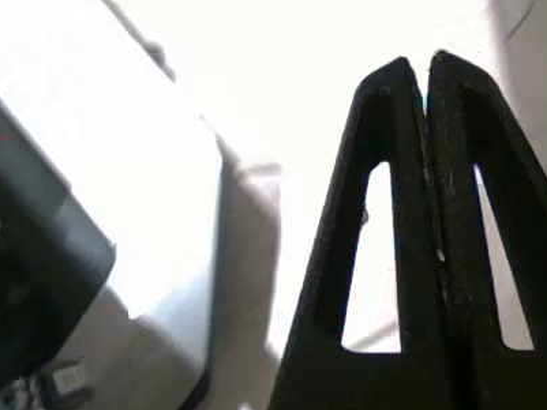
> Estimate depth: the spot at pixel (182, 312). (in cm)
60.6 cm
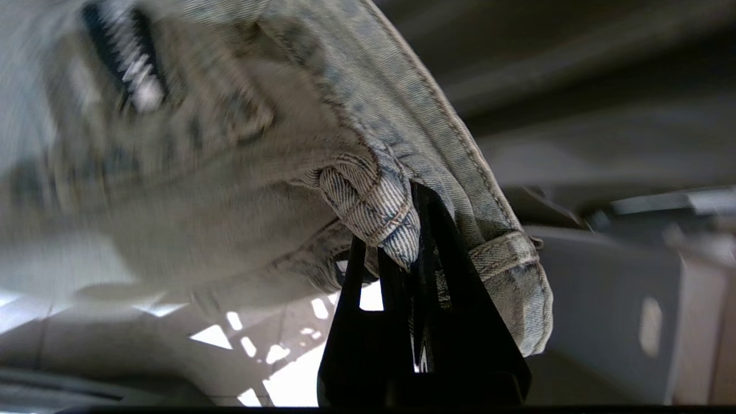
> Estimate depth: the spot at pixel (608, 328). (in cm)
62.6 cm
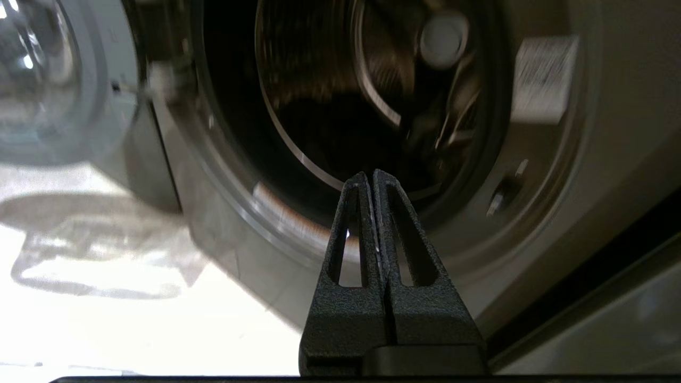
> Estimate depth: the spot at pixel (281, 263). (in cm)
60.7 cm
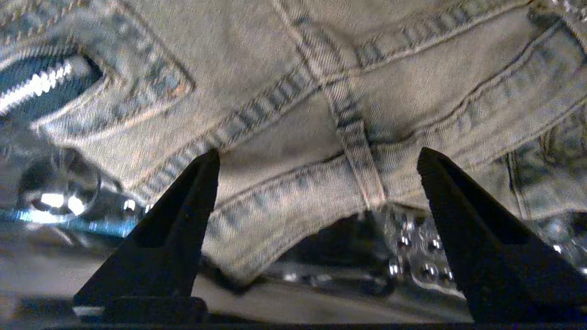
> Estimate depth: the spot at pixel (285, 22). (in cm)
11.3 cm
